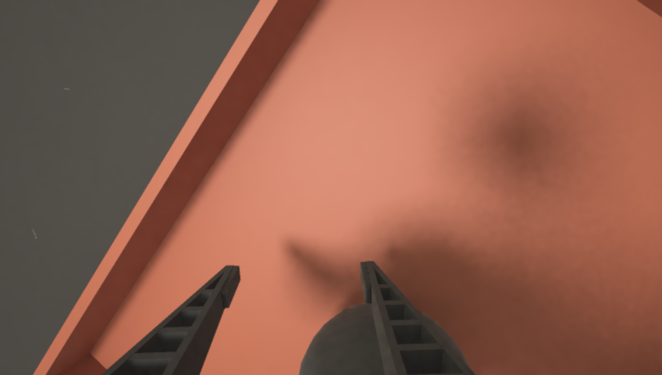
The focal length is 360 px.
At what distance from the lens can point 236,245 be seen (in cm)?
18.1

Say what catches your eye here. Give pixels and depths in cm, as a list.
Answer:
- tray [413, 180]: 15.6 cm

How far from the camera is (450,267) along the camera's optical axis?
0.158m

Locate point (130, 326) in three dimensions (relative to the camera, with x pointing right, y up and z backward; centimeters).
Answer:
(-11.4, -7.9, -20.4)

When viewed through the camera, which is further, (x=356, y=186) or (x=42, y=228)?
(x=42, y=228)

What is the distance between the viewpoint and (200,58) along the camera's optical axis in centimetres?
17.5

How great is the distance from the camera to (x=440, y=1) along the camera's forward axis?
0.474 feet

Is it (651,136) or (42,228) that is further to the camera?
(42,228)

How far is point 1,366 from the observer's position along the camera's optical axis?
0.238 m

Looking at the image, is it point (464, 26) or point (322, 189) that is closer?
point (464, 26)

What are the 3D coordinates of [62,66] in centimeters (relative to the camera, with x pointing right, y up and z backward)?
(-14.6, 6.6, -19.5)

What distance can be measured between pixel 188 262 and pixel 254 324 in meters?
0.048

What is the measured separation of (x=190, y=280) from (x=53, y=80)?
134 millimetres

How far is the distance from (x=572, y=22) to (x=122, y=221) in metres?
0.231

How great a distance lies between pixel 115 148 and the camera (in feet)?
0.636

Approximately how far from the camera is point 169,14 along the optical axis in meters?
0.176

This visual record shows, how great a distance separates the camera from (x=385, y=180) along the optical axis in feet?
0.523

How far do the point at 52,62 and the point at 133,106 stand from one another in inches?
2.20
